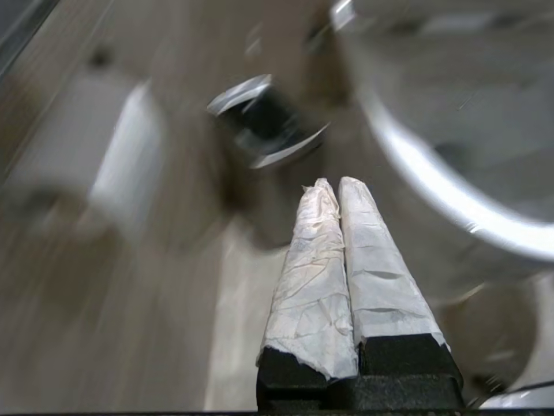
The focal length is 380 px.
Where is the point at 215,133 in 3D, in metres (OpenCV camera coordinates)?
(-0.125, -0.154, 0.791)

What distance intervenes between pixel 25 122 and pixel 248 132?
1.482 feet

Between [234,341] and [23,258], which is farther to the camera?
[234,341]

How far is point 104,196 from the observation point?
0.786ft

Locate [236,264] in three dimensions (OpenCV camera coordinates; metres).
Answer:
(-0.089, 0.124, 0.841)

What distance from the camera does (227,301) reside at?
30.62 inches

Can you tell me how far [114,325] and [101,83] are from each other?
9.56 inches

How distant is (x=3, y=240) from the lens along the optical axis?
0.875 feet

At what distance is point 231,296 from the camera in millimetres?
788

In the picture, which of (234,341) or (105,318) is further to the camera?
(234,341)

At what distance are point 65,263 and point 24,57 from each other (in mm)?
161

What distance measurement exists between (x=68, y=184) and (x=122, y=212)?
3.6 cm

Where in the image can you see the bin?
(265, 121)

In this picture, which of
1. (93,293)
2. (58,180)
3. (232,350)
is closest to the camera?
(58,180)

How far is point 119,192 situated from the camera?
24.9cm

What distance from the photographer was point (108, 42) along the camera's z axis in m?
0.39

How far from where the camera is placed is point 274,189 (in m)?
0.74

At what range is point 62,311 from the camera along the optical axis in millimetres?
320
